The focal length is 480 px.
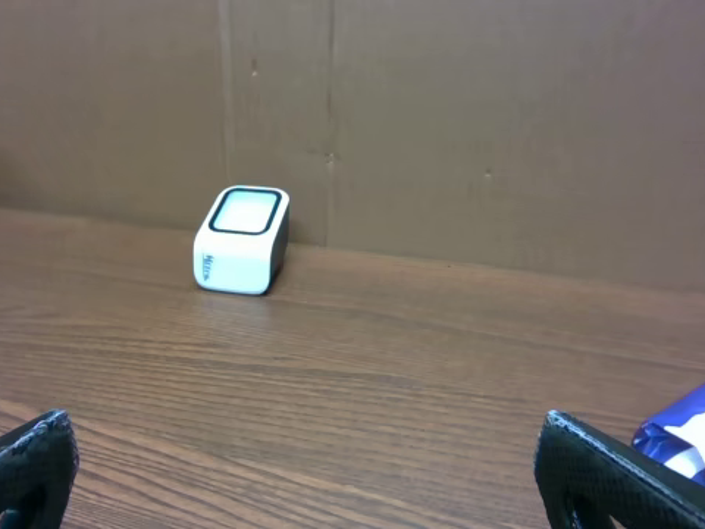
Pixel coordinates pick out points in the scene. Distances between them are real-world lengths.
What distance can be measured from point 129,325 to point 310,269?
0.223 metres

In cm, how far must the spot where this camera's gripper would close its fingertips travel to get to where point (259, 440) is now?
26.3

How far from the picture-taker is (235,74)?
1.942 feet

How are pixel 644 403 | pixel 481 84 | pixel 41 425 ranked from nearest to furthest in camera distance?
pixel 41 425 < pixel 644 403 < pixel 481 84

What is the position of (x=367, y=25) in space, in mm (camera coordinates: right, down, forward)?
(17, -270, 541)

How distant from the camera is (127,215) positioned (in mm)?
725

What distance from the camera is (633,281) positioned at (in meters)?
0.596

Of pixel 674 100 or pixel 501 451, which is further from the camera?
pixel 674 100

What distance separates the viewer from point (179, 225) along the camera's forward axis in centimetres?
70.6

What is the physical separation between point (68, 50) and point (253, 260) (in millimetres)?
441

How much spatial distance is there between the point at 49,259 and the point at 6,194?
12.55 inches

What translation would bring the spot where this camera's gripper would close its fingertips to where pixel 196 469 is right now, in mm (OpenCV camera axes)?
(-94, 102, 213)

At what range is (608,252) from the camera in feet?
1.929

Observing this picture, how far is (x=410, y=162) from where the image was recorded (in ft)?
1.950

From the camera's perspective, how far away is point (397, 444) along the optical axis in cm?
34.2

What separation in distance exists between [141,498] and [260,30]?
1.683 ft

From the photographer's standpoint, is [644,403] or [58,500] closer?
[58,500]

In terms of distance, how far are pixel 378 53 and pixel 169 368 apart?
1.347 ft

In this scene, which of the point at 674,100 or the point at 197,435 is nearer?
the point at 197,435

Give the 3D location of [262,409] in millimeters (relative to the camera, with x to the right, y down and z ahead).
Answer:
(-70, 112, 363)

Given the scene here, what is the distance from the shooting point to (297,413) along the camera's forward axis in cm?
36.3

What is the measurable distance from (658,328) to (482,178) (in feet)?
0.779

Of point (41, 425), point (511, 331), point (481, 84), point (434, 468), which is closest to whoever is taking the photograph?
point (41, 425)

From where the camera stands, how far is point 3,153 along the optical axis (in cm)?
74.1

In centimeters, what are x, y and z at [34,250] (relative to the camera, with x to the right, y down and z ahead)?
(-42.8, -1.9, 59.8)

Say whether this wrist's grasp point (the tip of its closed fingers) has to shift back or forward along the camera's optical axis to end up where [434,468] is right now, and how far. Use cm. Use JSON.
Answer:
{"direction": "forward", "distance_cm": 23.1}

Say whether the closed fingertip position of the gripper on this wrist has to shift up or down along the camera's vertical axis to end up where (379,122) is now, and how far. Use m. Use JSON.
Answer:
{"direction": "up", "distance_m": 0.206}
